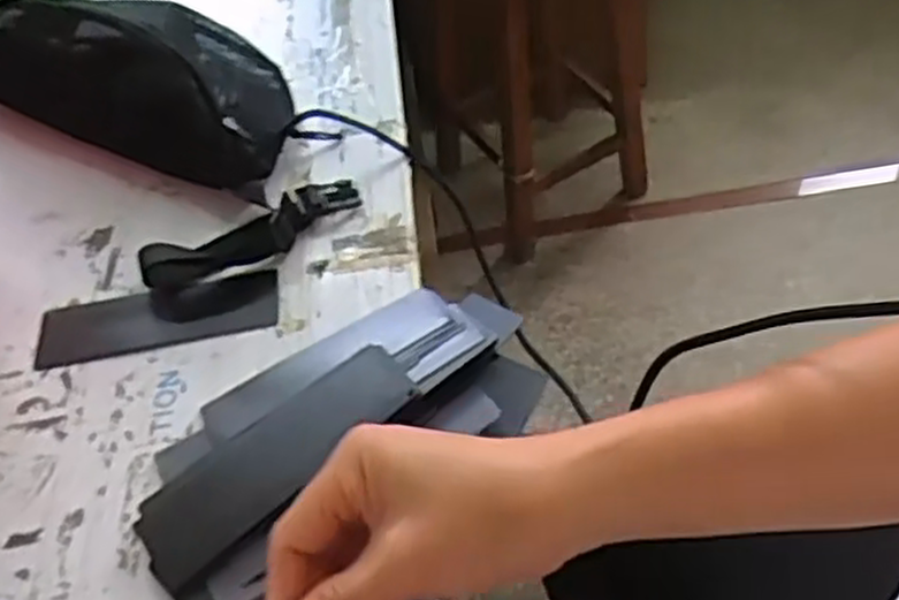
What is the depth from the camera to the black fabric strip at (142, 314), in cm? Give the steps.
Edge pixels: (37, 342), (278, 296)
Real span across the view ≈ 15.4 cm
Span in pixels = √((278 − 37)² + (342 − 296)²) = 245 px
Focal length ≈ 890 px
Depth = focal length × real span / span in pixels = 890 × 15.4 / 245 = 55.9 cm
